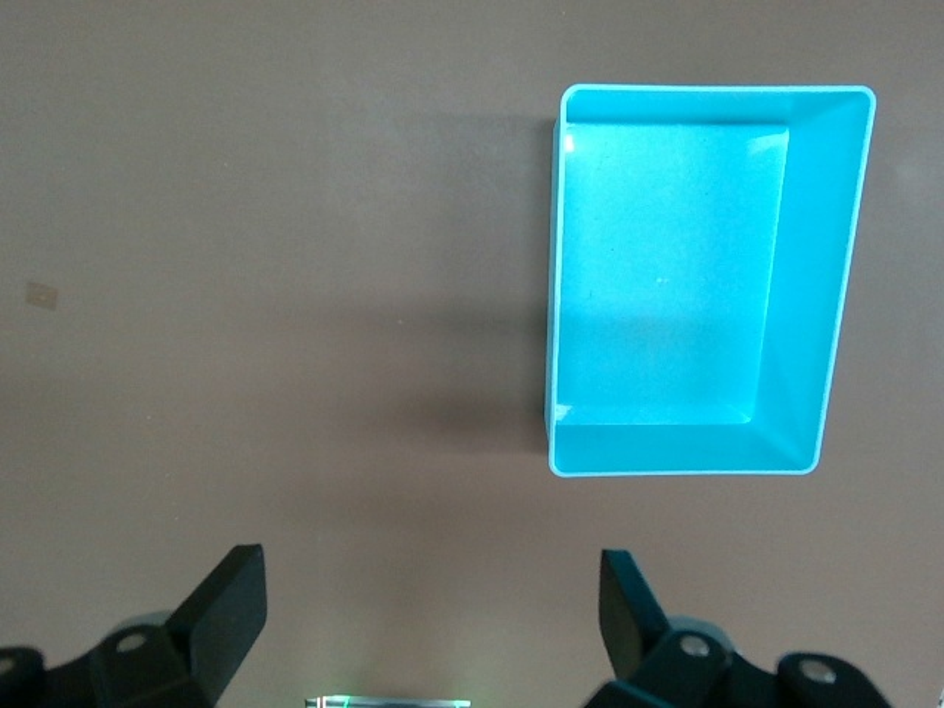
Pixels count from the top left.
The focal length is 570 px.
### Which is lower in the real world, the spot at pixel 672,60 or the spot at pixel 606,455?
The spot at pixel 672,60

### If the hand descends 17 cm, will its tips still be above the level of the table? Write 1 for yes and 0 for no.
1

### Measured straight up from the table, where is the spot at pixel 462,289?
0.0 cm

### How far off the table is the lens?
56.5 cm

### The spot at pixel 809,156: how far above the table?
3.2 cm

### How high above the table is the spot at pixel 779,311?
1.8 cm

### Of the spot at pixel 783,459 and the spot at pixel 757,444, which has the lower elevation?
The spot at pixel 757,444

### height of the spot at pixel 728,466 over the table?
9.1 cm

